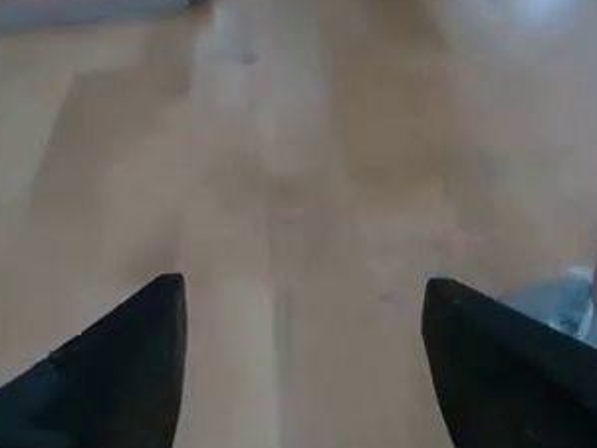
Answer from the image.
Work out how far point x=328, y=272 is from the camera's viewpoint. I'd say 27.8 cm.
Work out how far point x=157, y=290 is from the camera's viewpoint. I'd say 9.9 cm.
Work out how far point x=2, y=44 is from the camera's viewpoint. I'd say 46.7 cm.
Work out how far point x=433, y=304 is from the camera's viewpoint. I'd say 10.5 cm.
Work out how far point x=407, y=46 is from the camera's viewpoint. I'd say 42.2 cm.
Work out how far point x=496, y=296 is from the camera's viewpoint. I'd say 26.4 cm.
